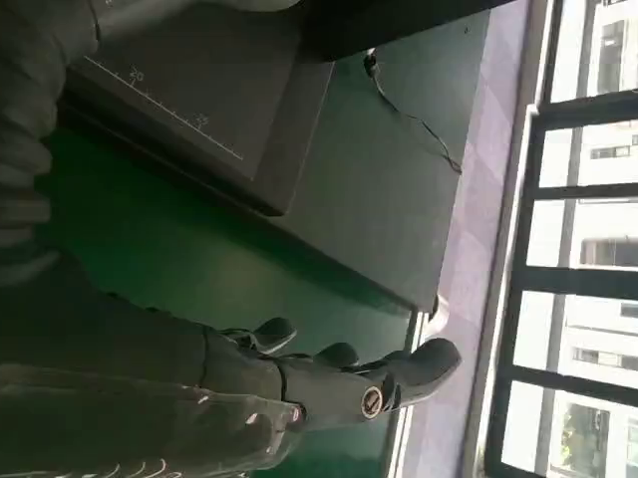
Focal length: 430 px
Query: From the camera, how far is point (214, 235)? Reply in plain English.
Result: In camera coordinates, point (214, 235) has a depth of 32.8 cm.
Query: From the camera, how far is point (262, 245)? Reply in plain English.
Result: In camera coordinates, point (262, 245) has a depth of 35.8 cm.
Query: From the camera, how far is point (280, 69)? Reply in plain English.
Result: In camera coordinates, point (280, 69) has a depth of 30.8 cm.
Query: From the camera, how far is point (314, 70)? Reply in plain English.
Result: In camera coordinates, point (314, 70) has a depth of 32.9 cm.
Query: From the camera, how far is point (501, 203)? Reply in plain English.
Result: In camera coordinates, point (501, 203) has a depth of 135.4 cm.
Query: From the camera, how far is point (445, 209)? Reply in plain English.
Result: In camera coordinates, point (445, 209) has a depth of 51.1 cm.
